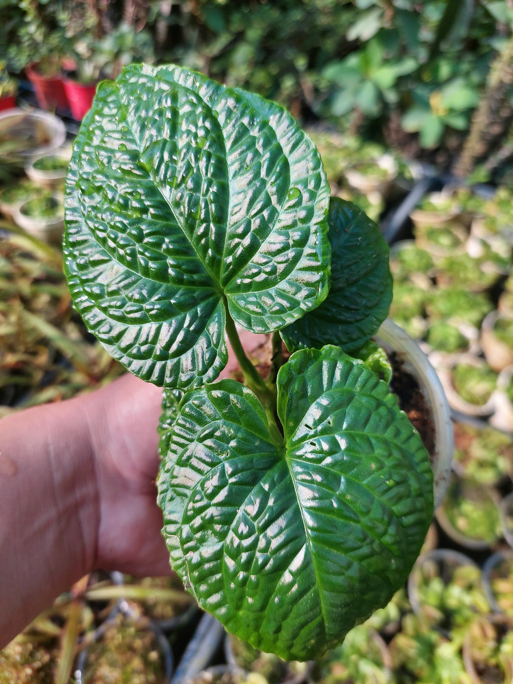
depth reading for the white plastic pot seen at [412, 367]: 312 millimetres.
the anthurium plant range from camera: 220 millimetres.
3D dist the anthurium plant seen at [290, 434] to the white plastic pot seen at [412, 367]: 118 millimetres.
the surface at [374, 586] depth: 200 millimetres.
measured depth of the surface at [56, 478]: 332 millimetres.
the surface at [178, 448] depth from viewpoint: 219 millimetres.
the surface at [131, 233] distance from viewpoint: 220 millimetres.
